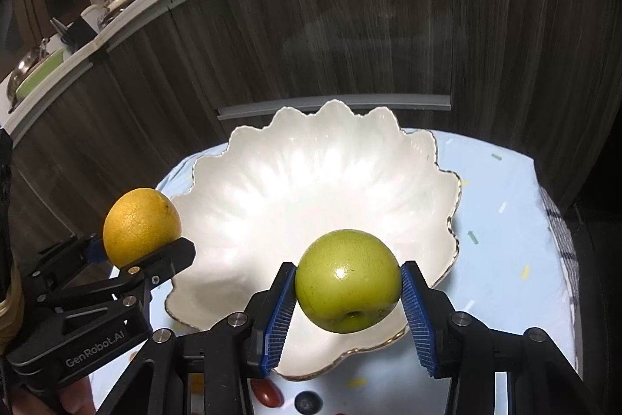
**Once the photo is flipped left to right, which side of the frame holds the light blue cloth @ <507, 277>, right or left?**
left

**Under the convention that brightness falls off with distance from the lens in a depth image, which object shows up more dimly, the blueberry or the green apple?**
the blueberry

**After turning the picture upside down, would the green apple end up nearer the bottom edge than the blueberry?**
yes

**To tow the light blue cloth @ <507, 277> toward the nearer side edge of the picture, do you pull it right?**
yes

